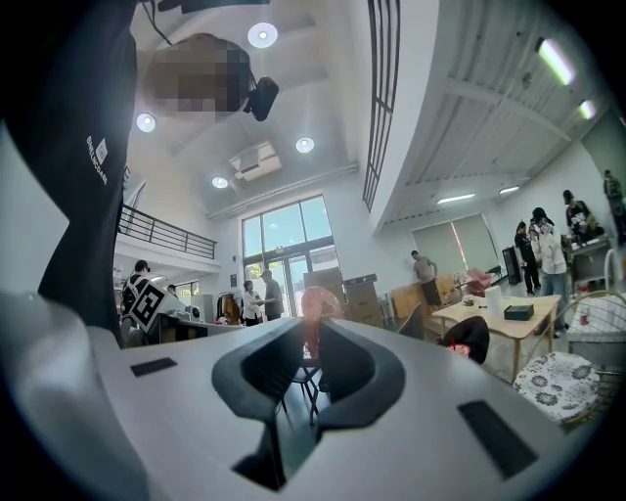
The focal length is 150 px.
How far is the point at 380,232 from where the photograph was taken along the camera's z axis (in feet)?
13.430

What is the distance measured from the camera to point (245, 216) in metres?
5.290

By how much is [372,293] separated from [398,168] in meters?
2.132

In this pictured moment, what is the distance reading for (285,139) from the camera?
3578 mm

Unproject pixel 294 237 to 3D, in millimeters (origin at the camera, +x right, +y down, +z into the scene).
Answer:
(-664, -301, 4939)

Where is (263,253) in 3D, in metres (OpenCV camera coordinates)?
(-1.794, 0.276, 5.014)

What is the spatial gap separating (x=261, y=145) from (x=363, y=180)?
3.252m

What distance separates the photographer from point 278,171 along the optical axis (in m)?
4.808

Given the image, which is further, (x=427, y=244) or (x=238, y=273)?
(x=238, y=273)

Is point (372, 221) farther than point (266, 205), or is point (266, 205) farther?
point (266, 205)

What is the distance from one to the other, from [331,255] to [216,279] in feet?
13.803

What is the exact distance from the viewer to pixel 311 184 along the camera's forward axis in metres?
4.986

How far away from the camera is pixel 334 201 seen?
466.5 cm

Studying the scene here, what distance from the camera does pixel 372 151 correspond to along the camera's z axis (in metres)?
2.622

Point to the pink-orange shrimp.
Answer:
(315,311)

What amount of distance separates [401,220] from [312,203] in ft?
9.857

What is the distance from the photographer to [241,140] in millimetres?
3365

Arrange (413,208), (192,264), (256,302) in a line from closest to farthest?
1. (256,302)
2. (413,208)
3. (192,264)
